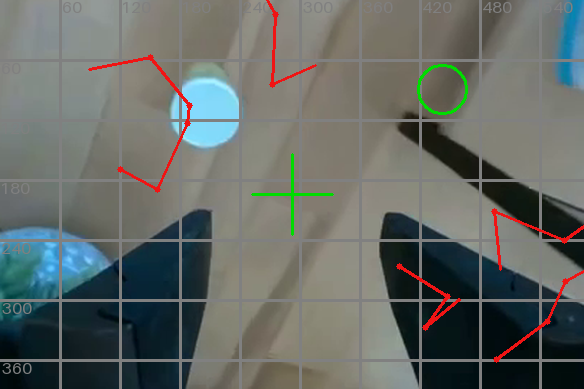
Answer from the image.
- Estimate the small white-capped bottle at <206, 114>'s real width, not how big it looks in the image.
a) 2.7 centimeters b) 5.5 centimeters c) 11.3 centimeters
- a)
